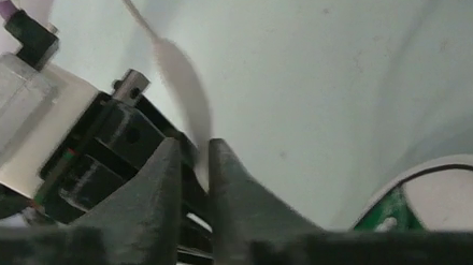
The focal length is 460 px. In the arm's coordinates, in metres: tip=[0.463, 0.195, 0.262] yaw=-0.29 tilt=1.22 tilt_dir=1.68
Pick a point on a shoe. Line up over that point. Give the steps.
Shoe: pixel (464, 193)
Spot straight below the gripper: (453, 152)
Offset right in the picture ≈ 0.011 m
Offset up in the picture ≈ -0.025 m
Picture right, in the arm's axes = (cos(yaw), sin(yaw)) = (cos(-0.29), sin(-0.29)) = (0.958, -0.286)
Picture up, in the arm's axes = (-sin(yaw), cos(yaw)) = (0.286, 0.958)
Move = offset right * picture right + offset up * picture up = 0.011 * (0.958, -0.286) + (-0.025) * (0.286, 0.958) = (0.003, -0.027) m
New position = tip + move = (0.463, 0.195) + (0.003, -0.027) = (0.466, 0.168) m
Length of the move = sqrt(0.003^2 + (-0.027)^2) = 0.027 m
Lined up already (within 0.02 m)? 0.027 >= 0.02, so no
